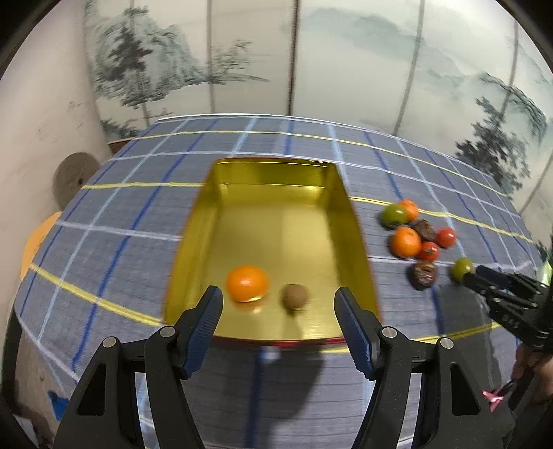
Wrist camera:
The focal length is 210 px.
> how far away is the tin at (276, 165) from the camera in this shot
Maybe 28.9 centimeters.
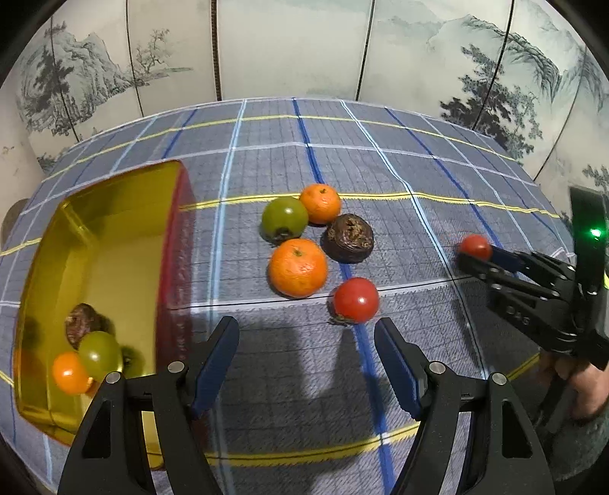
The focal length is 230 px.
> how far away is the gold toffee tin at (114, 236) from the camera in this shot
Maybe 18.2 centimeters.
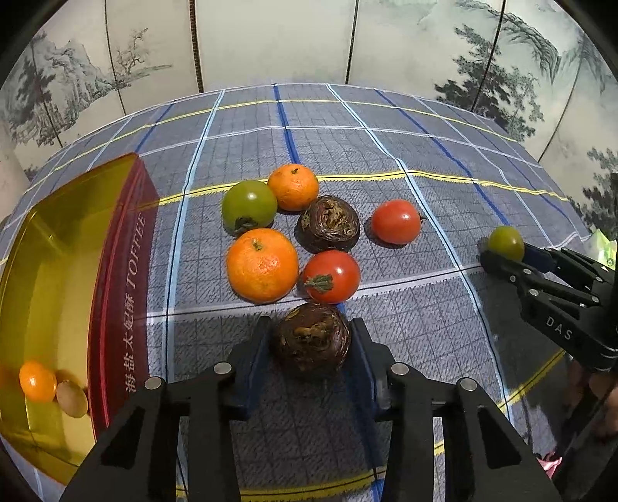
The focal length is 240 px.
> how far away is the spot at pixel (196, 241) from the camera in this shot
Maybe 15.4 centimeters.
